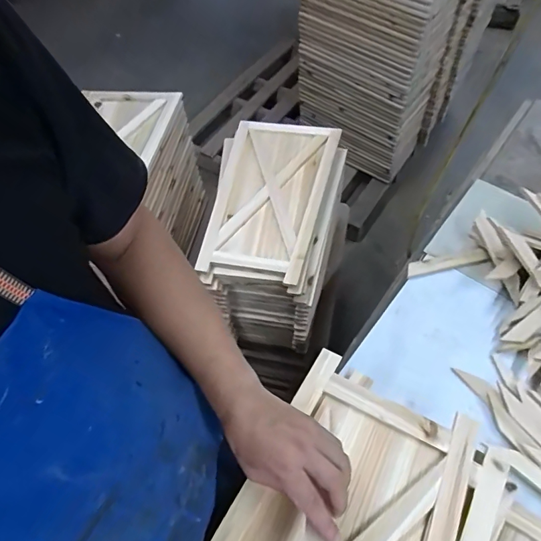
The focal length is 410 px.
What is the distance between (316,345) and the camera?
1.105 m

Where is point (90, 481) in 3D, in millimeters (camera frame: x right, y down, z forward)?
(-118, 138, 271)

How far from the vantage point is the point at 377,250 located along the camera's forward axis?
5.774ft

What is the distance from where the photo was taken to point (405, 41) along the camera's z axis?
4.050 feet

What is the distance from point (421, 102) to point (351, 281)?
2.430 ft

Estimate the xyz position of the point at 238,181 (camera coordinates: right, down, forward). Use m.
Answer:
(-0.072, -0.201, 0.936)

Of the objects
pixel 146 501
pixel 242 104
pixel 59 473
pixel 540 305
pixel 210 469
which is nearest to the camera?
pixel 59 473

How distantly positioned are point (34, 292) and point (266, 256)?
602 mm

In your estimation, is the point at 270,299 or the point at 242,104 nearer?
the point at 270,299

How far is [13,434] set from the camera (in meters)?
0.229

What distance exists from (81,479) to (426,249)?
29.57 inches

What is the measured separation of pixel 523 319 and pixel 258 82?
5.977 feet

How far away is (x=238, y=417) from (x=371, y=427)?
186 millimetres

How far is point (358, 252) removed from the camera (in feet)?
5.871

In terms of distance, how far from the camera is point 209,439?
1.414 feet

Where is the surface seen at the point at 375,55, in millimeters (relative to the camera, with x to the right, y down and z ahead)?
(338, -689, 1327)

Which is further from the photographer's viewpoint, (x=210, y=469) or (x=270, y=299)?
(x=270, y=299)

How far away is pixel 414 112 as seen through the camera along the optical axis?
149.1cm

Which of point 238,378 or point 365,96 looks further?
point 365,96

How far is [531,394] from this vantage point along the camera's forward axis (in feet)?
2.178

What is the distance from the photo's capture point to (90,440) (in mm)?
272

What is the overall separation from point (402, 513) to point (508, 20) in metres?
2.594

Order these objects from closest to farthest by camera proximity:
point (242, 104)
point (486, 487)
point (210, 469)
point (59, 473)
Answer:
point (59, 473) < point (210, 469) < point (486, 487) < point (242, 104)
